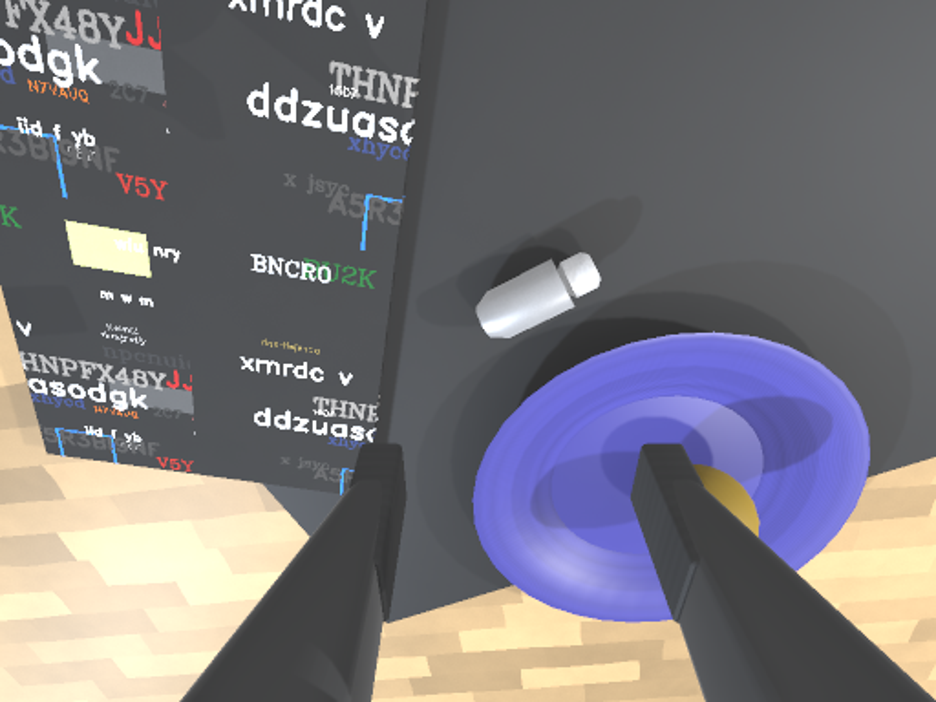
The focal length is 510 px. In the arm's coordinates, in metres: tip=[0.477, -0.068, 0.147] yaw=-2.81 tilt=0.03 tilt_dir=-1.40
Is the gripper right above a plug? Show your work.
Plug: pixel (536, 295)
Going straight down, the gripper lands at: (495, 278)
Gap right in the picture ≈ 0.015 m
Gap up in the picture ≈ 0.001 m
Picture right, in the arm's axes = (cos(yaw), sin(yaw)) = (cos(-2.81), sin(-2.81)) = (-0.946, -0.326)
Picture up, in the arm's axes = (-sin(yaw), cos(yaw)) = (0.326, -0.946)
Move = gap right × picture right + gap up × picture up = 0.015 × (-0.946, -0.326) + 0.001 × (0.326, -0.946) = (-0.014, -0.006) m
Goal = tip + move = (0.477, -0.068) + (-0.014, -0.006) = (0.463, -0.074) m
Distance to move = √((-0.014)² + (-0.006)²) = 0.015 m
Lined up (within 0.02 m)? 0.015 < 0.02, so yes
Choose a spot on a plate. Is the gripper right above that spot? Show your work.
Plate: pixel (664, 395)
Going straight down, the gripper lands at: (495, 278)
Gap right in the picture ≈ 0.082 m
Gap up in the picture ≈ -0.058 m
Picture right, in the arm's axes = (cos(yaw), sin(yaw)) = (cos(-2.81), sin(-2.81)) = (-0.946, -0.326)
Picture up, in the arm's axes = (-sin(yaw), cos(yaw)) = (0.326, -0.946)
Move = gap right × picture right + gap up × picture up = 0.082 × (-0.946, -0.326) + (-0.058) × (0.326, -0.946) = (-0.096, 0.028) m
Goal = tip + move = (0.477, -0.068) + (-0.096, 0.028) = (0.381, -0.040) m
Distance to move = √((-0.096)² + 0.028²) = 0.100 m
Lined up (within 0.02 m)? 0.100 ≥ 0.02, so no
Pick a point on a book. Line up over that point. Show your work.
Book: pixel (205, 225)
Going straight down, the gripper lands at: (495, 278)
Gap right in the picture ≈ -0.115 m
Gap up in the picture ≈ 0.027 m
Picture right, in the arm's axes = (cos(yaw), sin(yaw)) = (cos(-2.81), sin(-2.81)) = (-0.946, -0.326)
Picture up, in the arm's axes = (-sin(yaw), cos(yaw)) = (0.326, -0.946)
Move = gap right × picture right + gap up × picture up = -0.115 × (-0.946, -0.326) + 0.027 × (0.326, -0.946) = (0.118, 0.012) m
Goal = tip + move = (0.477, -0.068) + (0.118, 0.012) = (0.595, -0.056) m
Distance to move = √(0.118² + 0.012²) = 0.119 m
Lined up before the move (within 0.02 m)? 0.119 ≥ 0.02, so no
